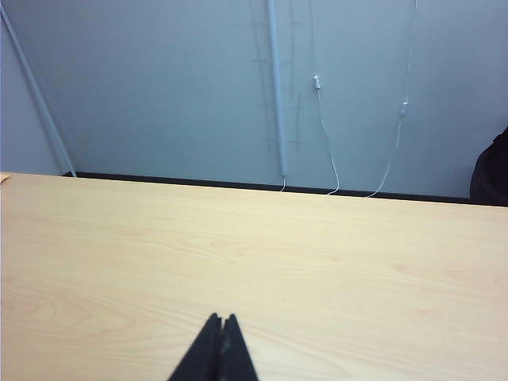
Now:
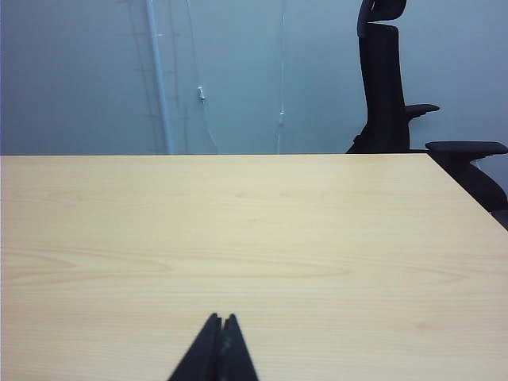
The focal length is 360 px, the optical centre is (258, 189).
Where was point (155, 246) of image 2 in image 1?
[324, 336]
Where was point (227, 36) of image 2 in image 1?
[349, 21]
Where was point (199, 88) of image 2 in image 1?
[315, 78]
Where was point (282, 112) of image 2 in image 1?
[405, 102]
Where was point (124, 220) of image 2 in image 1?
[285, 291]
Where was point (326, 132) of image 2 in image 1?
[456, 124]
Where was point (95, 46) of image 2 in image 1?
[216, 38]
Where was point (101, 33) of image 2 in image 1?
[222, 26]
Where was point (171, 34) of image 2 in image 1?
[289, 23]
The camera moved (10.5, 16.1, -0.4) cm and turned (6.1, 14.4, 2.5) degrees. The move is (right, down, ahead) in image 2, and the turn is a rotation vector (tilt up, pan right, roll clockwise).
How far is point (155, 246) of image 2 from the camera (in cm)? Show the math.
Match in image 1: (324, 336)
Lens distortion: small
With the camera's turn undone = (324, 336) rotated by (-6.1, -14.4, -2.5) degrees = (241, 379)
Shift in y = 379 − 246 = 133 px
Pixels from centre = 379 − 189 = 190 px
Depth = (focal length × move down − pixels from centre × move ahead) ÷ shift = (360 × 16.1 − 190 × (-0.4)) ÷ 133 = (5796 − (-76)) ÷ 133 = 5872 ÷ 133 = 44.2 cm
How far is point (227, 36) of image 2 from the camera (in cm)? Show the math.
Match in image 1: (349, 21)
Lens distortion: small
With the camera's turn undone = (349, 21) rotated by (-6.1, -14.4, -2.5) degrees = (249, 68)
Shift in y = 68 − 36 = 32 px
Pixels from centre = 68 − 189 = -121 px
Depth = (focal length × move down − pixels from centre × move ahead) ÷ shift = (360 × 16.1 − (-121) × (-0.4)) ÷ 32 = (5796 − 48.4) ÷ 32 = 5747.6 ÷ 32 = 179.6 cm
